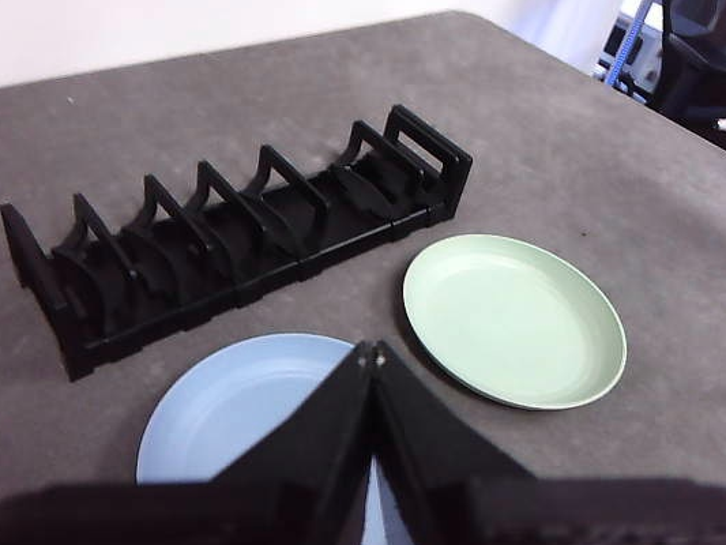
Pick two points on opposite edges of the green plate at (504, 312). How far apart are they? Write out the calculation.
Real size ≈ 20.0 cm
Edge pixels: (409, 269), (620, 375)
Size in the image = √((620 − 409)² + (375 − 269)²) = 236 px
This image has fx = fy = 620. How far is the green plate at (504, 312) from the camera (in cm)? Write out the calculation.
Depth = focal length × real size ÷ size in the image = 620 × 20.0 ÷ 236 = 52.5 cm
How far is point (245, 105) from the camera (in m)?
0.773
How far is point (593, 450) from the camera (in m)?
0.483
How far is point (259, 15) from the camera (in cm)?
88.9
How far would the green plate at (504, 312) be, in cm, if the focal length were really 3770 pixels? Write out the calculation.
Depth = focal length × real size ÷ size in the image = 3770 × 20.0 ÷ 236 = 319.5 cm
